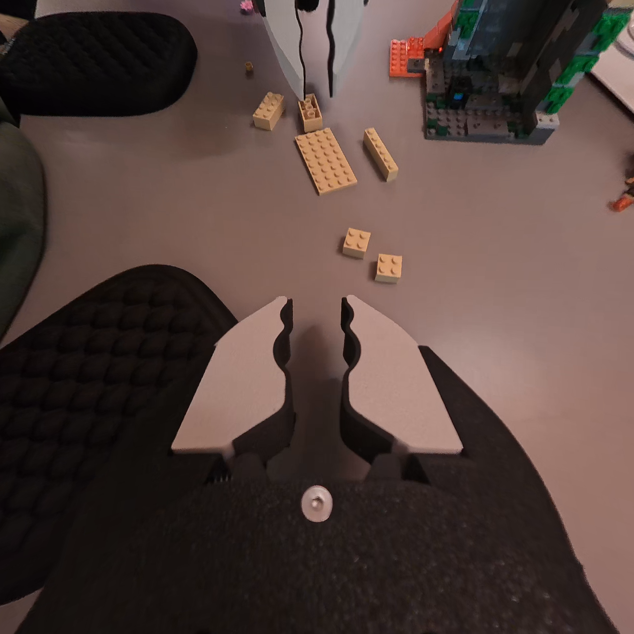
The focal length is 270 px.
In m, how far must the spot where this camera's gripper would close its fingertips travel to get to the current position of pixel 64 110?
0.31

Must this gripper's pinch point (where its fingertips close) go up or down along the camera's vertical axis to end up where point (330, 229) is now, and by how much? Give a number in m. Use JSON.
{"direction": "up", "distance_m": 0.058}

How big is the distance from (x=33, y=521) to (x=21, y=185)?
0.22 m

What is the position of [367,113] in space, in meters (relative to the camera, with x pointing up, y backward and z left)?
(0.184, -0.240, -0.046)

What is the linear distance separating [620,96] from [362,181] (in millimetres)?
242

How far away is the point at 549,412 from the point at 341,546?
0.17 metres

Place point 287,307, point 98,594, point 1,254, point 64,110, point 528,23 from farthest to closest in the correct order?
point 64,110
point 528,23
point 1,254
point 287,307
point 98,594

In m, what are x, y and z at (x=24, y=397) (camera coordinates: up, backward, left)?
(-0.044, -0.148, 0.163)

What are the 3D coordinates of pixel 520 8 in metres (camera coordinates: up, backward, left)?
(0.252, -0.217, -0.166)

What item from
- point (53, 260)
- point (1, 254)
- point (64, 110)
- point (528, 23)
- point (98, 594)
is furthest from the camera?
point (64, 110)

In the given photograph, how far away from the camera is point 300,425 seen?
158mm

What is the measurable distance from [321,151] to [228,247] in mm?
115

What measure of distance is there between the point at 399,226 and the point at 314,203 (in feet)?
0.22

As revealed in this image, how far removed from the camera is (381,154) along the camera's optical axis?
0.693ft

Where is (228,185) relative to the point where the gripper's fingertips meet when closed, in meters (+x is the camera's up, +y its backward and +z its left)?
(0.099, -0.074, 0.072)

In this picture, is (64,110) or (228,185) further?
(64,110)

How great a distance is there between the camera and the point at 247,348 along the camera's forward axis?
9.3cm

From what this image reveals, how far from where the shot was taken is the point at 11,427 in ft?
0.47

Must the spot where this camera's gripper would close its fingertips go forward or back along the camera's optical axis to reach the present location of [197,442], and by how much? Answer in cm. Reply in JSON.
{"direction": "back", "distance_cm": 8.0}

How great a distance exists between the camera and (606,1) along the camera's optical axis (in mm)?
160

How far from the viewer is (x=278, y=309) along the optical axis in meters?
0.11

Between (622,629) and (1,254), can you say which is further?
(1,254)

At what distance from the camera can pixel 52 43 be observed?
254 mm

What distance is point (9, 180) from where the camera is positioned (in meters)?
0.18

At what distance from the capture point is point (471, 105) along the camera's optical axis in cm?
22.9

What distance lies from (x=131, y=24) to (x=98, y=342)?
0.32 metres

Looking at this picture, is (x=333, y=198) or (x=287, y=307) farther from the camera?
(x=333, y=198)
